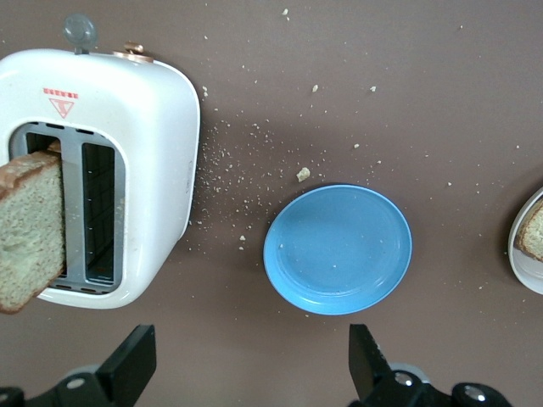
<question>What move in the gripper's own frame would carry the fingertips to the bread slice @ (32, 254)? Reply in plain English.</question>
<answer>6.9 inches to the left, 0.7 inches up and 3.4 inches forward in the gripper frame.</answer>
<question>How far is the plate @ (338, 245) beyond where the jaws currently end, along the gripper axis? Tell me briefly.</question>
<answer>Estimated 11.4 inches.</answer>
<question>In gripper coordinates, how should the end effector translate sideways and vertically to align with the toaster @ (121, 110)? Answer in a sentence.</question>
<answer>To center the toaster @ (121, 110) on the tool axis, the gripper moves 4.0 inches to the left and 4.9 inches up.</answer>
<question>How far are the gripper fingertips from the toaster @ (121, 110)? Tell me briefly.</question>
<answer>About 7.2 inches straight-line.</answer>
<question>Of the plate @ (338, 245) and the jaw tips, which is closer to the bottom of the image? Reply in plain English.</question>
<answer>The jaw tips are closer to the bottom edge than the plate @ (338, 245).</answer>
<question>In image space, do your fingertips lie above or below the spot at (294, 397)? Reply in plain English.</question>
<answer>In the image, the fingertips are above the spot at (294, 397).</answer>
